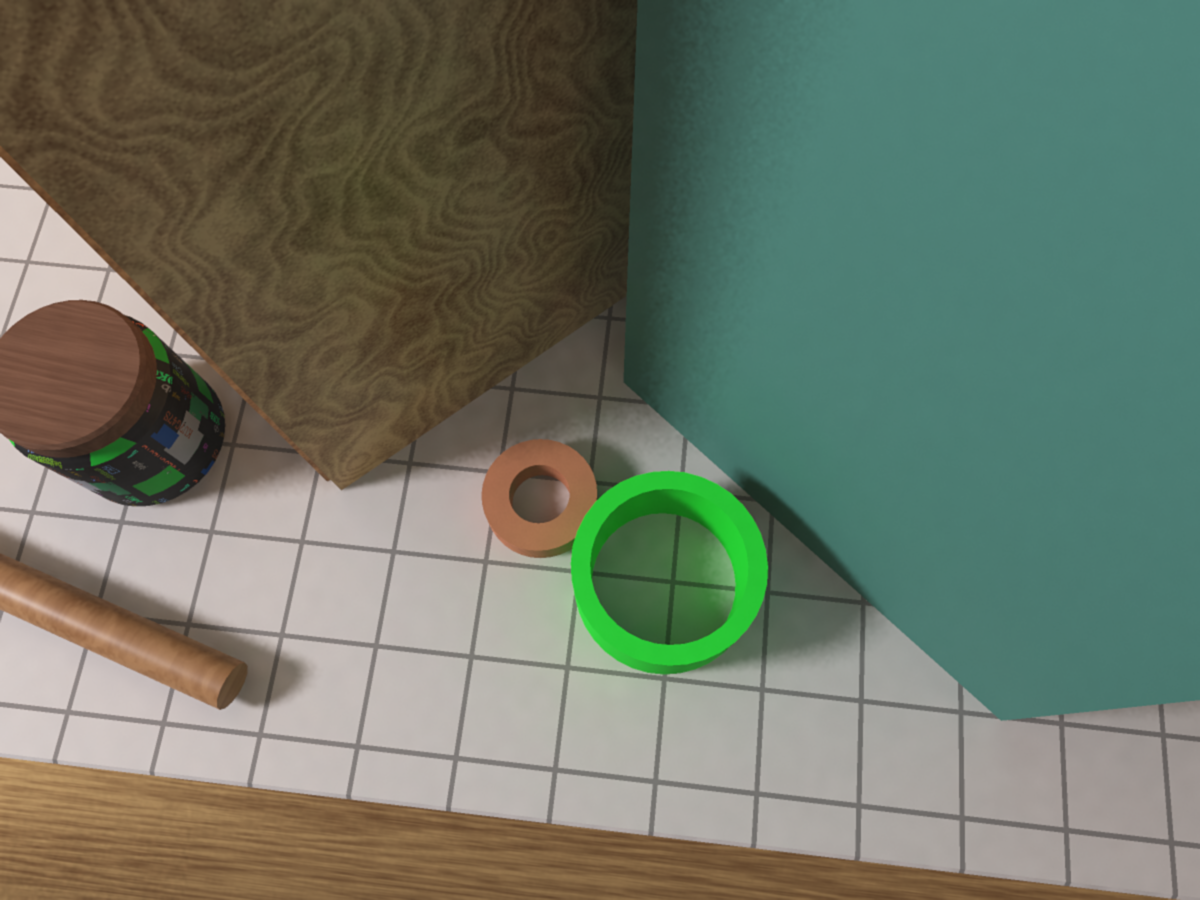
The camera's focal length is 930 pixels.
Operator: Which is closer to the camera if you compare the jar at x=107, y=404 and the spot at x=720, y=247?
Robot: the spot at x=720, y=247
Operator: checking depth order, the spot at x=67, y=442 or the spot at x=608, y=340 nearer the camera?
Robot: the spot at x=67, y=442
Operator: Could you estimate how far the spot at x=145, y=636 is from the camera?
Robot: 46.1 centimeters
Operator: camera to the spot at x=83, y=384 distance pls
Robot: 42.9 centimeters
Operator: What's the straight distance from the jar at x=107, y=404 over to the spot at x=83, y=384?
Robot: 1.6 centimeters
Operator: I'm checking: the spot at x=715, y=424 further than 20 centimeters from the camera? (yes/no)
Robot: yes
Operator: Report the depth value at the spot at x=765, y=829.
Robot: 45.3 centimeters
